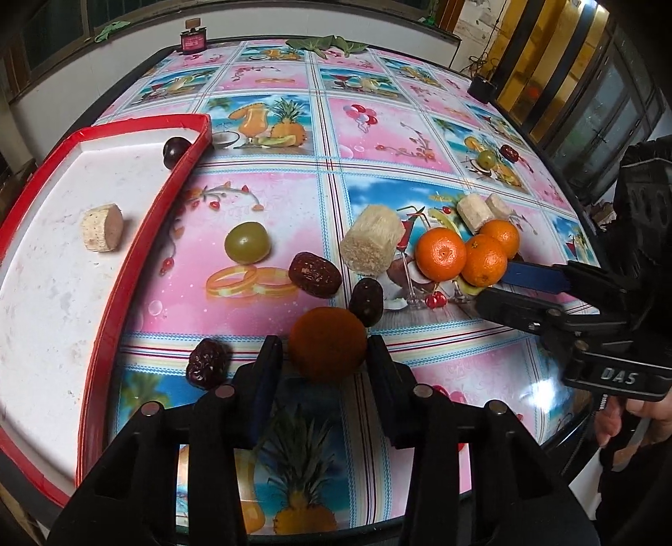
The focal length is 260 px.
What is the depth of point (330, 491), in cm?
9.6
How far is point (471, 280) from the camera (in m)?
0.15
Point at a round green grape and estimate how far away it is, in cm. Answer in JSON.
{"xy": [246, 243], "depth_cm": 13.8}
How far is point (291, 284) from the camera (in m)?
0.15
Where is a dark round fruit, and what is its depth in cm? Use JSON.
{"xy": [176, 146], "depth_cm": 15.9}
